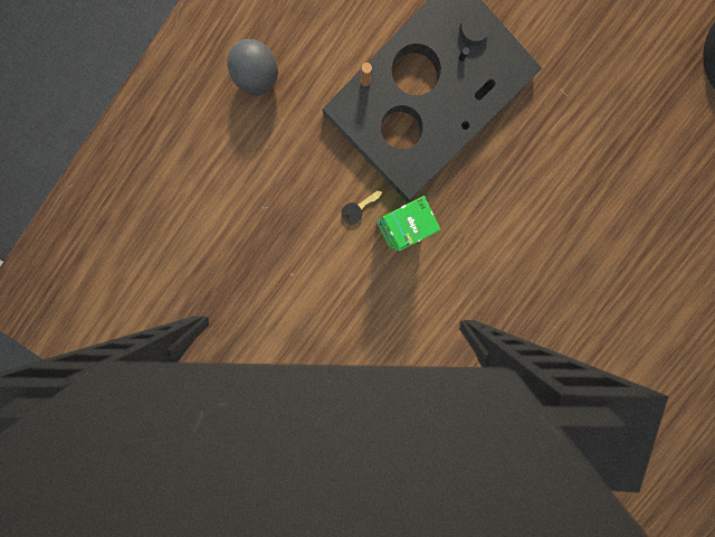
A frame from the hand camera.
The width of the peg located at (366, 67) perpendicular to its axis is 0.008 m.
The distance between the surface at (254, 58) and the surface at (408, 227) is 0.176 m.
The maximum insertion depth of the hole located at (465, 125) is 0.008 m.
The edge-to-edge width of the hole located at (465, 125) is 0.007 m.
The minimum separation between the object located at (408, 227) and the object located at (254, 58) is 0.142 m.
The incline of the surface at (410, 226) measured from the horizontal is 0°.
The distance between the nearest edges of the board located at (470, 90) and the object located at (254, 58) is 0.043 m.
